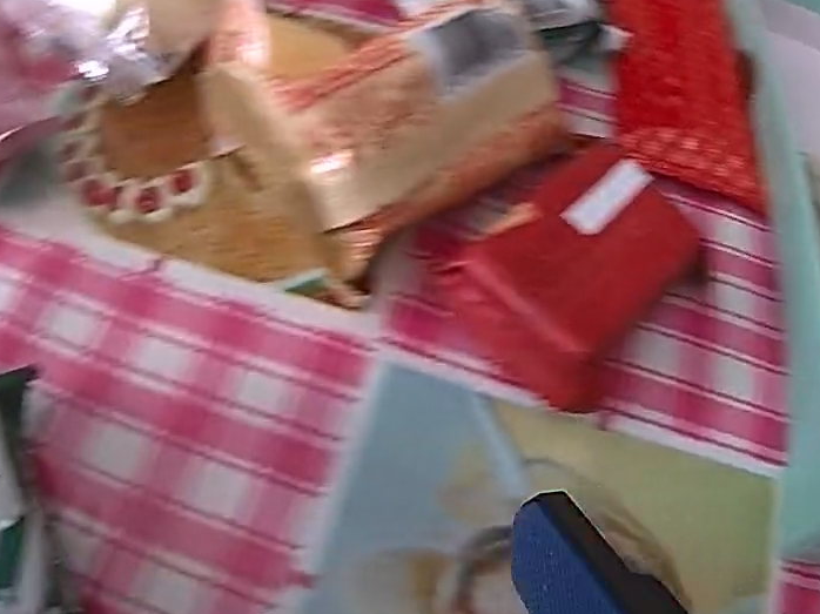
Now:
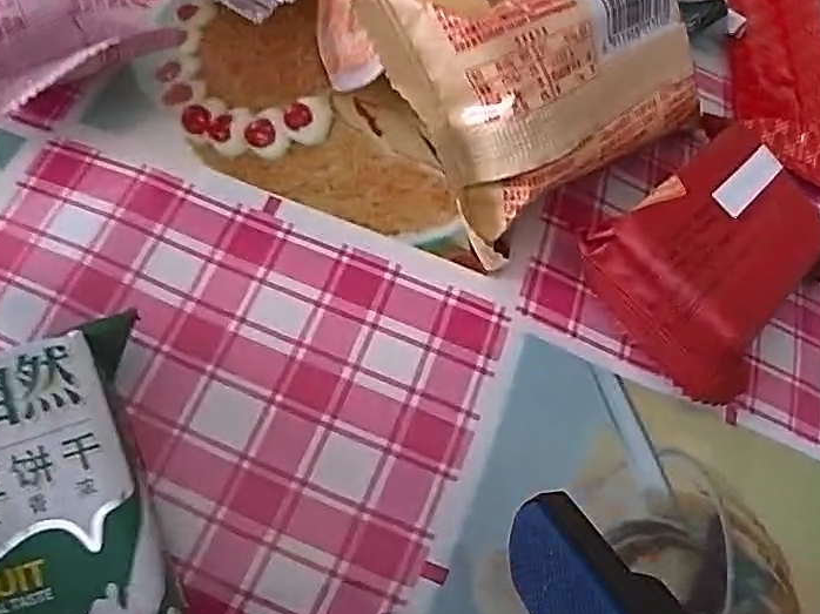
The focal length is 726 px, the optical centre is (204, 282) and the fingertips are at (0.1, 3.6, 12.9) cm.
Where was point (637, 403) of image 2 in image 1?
[504, 417]
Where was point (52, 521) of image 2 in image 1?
out of view
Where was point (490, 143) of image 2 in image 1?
[331, 194]
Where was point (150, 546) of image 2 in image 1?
[39, 558]
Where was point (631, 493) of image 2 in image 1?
[495, 501]
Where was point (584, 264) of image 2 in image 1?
[443, 293]
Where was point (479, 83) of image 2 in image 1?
[315, 142]
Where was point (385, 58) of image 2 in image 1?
[240, 126]
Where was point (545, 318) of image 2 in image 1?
[407, 346]
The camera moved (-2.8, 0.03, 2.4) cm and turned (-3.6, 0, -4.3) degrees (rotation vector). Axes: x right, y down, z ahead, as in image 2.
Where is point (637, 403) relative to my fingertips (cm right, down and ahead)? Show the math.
Match in image 1: (504, 417)
Lens distortion: too large to triangulate
Depth ≈ 14.3 cm
Right of the camera ≈ 9.9 cm
Down from the camera ≈ 2.8 cm
From the fingertips = (right, down, depth) - fingertips = (9.9, 2.8, 14.3) - (0.1, 3.6, 12.9) = (9.8, -0.8, 1.4) cm
Between the fingers? no
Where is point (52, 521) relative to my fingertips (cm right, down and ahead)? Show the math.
Match in image 1: out of view, so can't triangulate
Depth ≈ 11.4 cm
Right of the camera ≈ -2.5 cm
Down from the camera ≈ 4.0 cm
From the fingertips = (right, down, depth) - fingertips = (-2.5, 4.0, 11.4) - (0.1, 3.6, 12.9) = (-2.6, 0.4, -1.5) cm
Between the fingers? maybe
